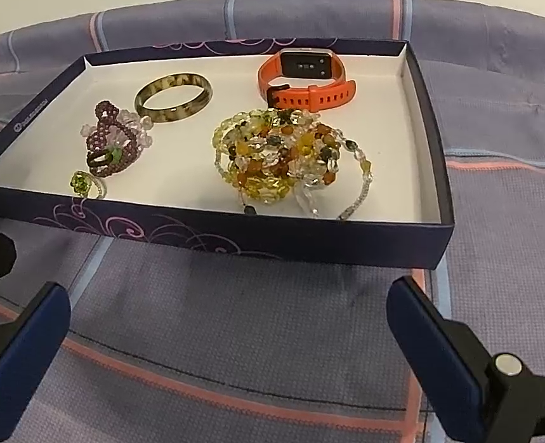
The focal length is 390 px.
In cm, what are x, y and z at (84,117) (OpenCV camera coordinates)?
(-15.7, -8.6, 29.0)

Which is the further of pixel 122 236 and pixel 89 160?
pixel 89 160

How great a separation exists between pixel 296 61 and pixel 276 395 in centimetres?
24.1

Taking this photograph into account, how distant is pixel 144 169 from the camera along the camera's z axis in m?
0.239

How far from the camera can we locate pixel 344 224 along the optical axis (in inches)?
6.28

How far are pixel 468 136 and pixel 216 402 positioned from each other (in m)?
0.216

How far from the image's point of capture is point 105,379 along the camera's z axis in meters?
0.149

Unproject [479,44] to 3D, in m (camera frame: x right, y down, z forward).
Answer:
(0.205, -0.160, 0.307)

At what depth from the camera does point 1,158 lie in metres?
0.240

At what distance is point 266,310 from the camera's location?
0.557ft

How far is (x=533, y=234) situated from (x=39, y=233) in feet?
0.942

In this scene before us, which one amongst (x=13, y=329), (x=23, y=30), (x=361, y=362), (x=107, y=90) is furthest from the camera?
(x=23, y=30)

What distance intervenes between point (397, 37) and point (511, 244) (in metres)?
0.239

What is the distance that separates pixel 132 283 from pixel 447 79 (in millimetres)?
275

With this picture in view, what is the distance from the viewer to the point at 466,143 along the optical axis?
0.744 ft

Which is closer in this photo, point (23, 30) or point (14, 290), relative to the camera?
point (14, 290)

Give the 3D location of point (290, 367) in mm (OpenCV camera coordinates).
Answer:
(8, 60, 151)

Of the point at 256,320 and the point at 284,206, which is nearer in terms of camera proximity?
the point at 256,320

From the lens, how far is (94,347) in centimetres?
16.0

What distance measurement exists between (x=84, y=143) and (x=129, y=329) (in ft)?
0.546

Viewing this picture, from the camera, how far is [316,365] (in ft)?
0.495

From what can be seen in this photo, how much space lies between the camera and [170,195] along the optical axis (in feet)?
0.728

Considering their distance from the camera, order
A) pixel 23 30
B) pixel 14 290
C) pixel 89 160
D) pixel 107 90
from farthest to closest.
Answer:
pixel 23 30 > pixel 107 90 > pixel 89 160 > pixel 14 290
